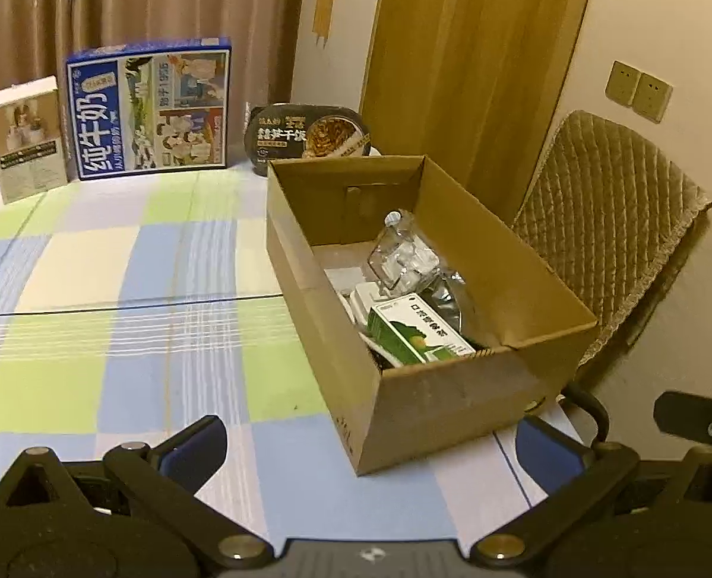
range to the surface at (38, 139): 570 millimetres.
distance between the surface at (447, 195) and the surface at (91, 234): 494 millimetres.
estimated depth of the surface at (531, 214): 1004 millimetres.
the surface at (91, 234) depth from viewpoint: 556 millimetres.
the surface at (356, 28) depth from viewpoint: 850 millimetres.
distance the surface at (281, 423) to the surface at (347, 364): 106 millimetres.
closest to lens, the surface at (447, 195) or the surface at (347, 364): The surface at (347, 364).
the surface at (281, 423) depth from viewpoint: 379 millimetres.
